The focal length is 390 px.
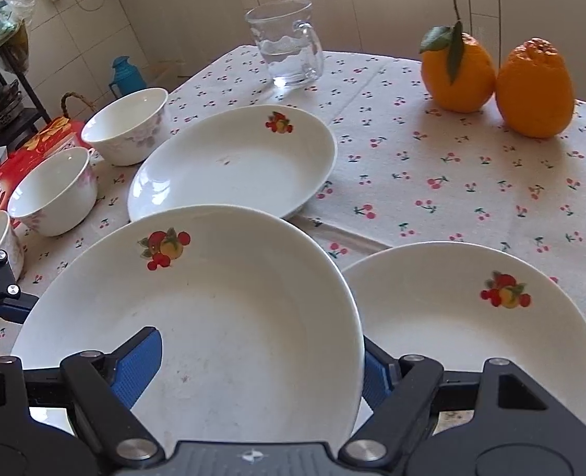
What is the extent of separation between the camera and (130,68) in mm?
1526

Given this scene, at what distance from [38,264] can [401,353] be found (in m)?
0.35

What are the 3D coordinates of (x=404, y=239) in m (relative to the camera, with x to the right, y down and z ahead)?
(0.079, 0.001, 0.268)

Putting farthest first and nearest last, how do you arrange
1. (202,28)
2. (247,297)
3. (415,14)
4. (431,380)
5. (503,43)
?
(202,28), (415,14), (503,43), (247,297), (431,380)

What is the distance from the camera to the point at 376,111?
15.01 inches

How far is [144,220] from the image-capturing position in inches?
7.08

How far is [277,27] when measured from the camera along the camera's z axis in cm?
38.9

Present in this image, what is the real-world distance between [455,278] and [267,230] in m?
0.12

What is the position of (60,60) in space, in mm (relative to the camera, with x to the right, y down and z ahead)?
(-1051, -837, 1426)

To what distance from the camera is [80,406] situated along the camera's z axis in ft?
0.20

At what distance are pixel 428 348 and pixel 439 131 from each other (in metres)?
0.22

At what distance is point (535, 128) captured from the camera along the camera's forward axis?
0.29m

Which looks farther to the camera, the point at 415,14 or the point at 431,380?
the point at 415,14

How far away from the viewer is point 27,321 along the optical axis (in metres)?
0.15

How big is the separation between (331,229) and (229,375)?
0.519 ft

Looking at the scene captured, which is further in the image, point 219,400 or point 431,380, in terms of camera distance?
point 219,400

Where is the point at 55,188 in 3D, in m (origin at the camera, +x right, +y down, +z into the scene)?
(-0.268, -0.059, 0.381)

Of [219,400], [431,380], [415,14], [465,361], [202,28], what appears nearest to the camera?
[431,380]

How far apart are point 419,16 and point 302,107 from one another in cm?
82.4

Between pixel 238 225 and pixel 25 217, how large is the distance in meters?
0.27

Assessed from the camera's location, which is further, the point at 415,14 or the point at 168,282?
the point at 415,14

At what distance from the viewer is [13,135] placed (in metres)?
1.13

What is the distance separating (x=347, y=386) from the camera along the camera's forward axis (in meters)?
0.11
